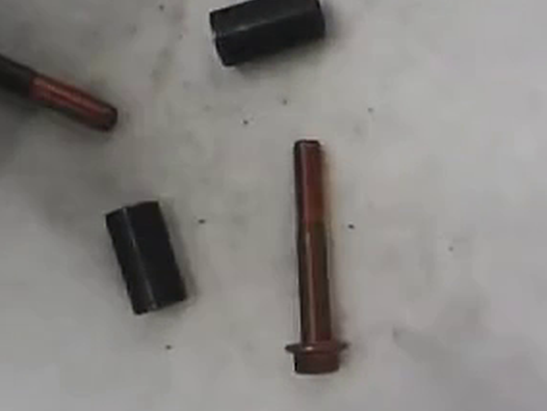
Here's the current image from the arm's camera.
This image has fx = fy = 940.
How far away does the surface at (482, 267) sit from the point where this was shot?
About 29.7 centimeters

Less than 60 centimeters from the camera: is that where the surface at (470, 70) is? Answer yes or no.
Yes

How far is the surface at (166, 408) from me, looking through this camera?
About 31.3 centimeters

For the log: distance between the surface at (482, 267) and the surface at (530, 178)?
About 3.2 centimeters

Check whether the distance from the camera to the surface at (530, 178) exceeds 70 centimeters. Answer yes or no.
No

